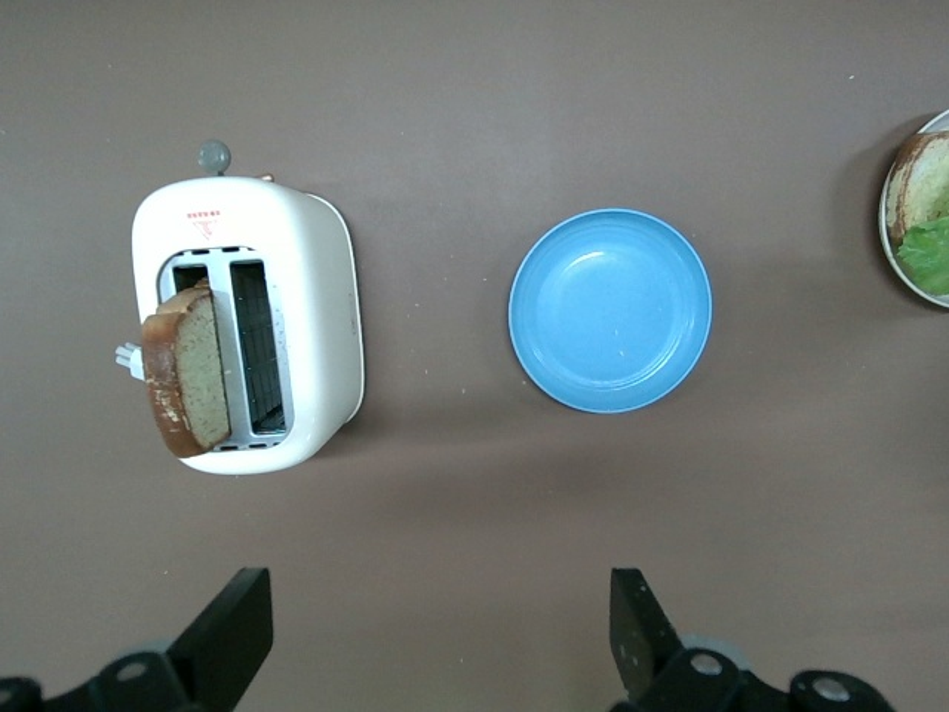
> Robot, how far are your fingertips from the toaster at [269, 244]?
31.8 centimetres.
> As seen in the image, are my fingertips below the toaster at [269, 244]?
Yes.
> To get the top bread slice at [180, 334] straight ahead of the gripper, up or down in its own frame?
Up.
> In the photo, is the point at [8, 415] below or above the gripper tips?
Above.
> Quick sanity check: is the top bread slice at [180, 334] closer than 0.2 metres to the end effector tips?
No.
